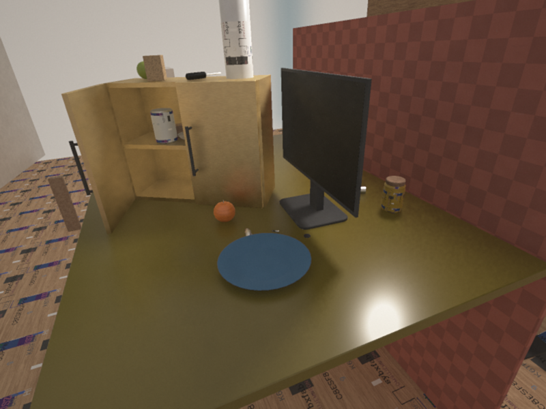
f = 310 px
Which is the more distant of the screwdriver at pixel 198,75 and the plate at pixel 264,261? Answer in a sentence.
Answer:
The screwdriver is more distant.
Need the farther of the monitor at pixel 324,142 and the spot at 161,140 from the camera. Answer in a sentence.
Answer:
The spot at 161,140, it's more distant.
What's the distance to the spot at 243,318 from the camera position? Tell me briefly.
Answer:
Approximately 64.7cm.
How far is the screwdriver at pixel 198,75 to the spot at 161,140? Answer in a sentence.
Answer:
I get 25.1cm.
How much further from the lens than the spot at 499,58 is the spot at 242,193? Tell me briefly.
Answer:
Roughly 26.8cm.
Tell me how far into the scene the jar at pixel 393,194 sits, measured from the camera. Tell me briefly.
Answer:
Estimated at 98.8cm.
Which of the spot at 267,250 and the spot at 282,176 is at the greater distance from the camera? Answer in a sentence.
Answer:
The spot at 282,176 is farther.
